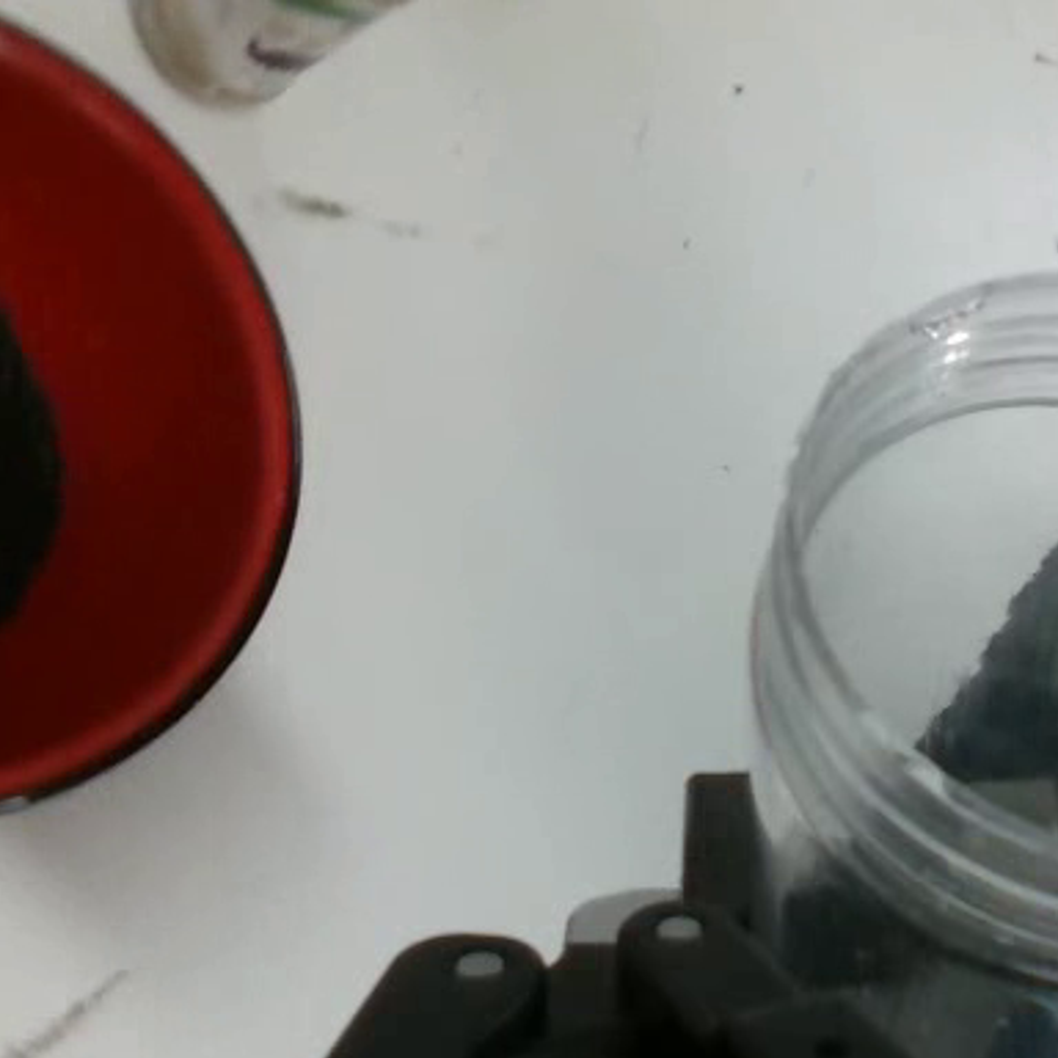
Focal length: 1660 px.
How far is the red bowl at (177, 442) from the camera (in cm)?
32.6
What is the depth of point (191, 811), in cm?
39.4
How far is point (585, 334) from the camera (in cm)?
48.0
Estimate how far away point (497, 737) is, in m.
0.450
